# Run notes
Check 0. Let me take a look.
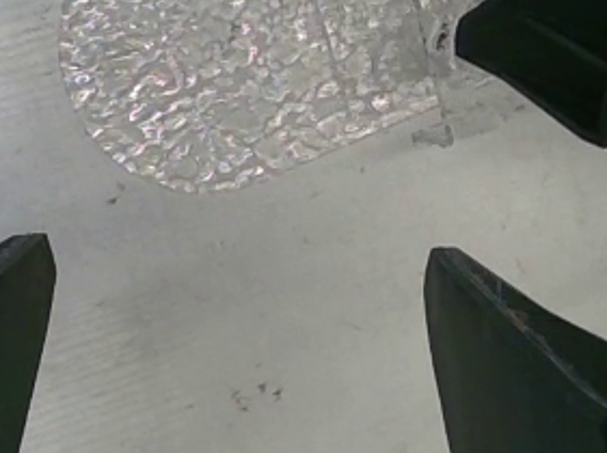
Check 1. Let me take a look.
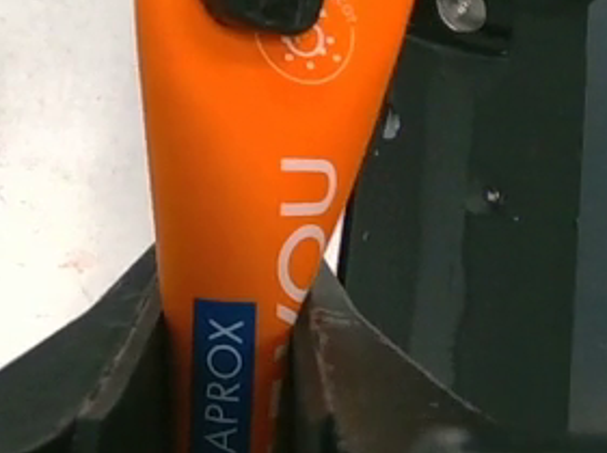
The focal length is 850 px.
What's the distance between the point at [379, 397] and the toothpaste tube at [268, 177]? about 3.1 cm
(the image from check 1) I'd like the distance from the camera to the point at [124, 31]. about 40.2 cm
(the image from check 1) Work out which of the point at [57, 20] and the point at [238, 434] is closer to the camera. the point at [238, 434]
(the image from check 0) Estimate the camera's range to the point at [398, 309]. about 38.4 cm
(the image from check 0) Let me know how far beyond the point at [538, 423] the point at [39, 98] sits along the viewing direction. about 22.8 cm
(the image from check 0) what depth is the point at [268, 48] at about 34.9 cm
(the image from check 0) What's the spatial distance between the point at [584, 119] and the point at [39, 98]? about 19.5 cm
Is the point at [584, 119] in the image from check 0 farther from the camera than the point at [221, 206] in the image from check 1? yep
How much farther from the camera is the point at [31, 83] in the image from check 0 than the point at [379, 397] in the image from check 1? 23.3 cm
